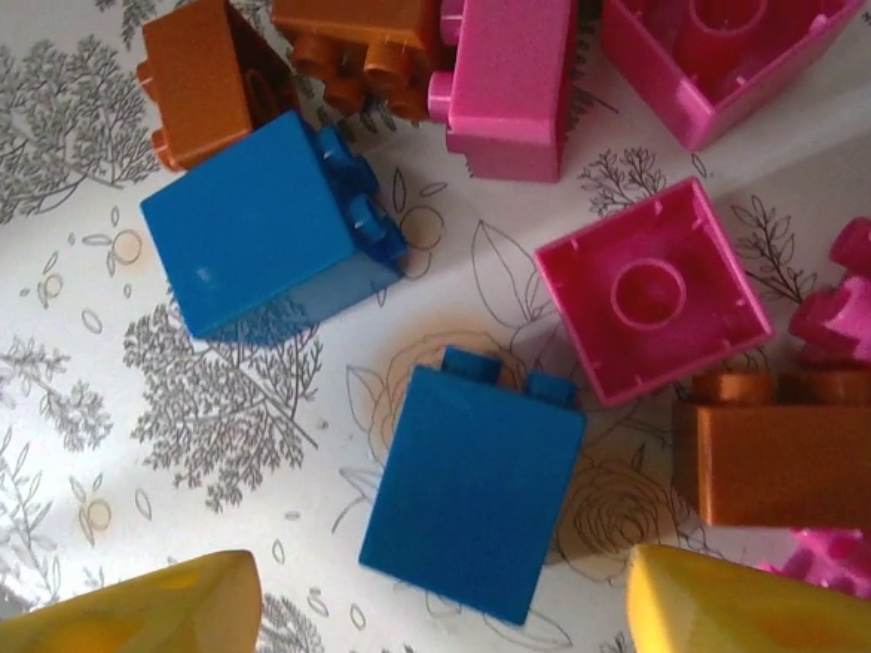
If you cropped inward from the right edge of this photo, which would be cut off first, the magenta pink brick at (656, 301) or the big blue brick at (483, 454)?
The magenta pink brick
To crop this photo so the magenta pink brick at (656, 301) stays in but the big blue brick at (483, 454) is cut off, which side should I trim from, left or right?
Left
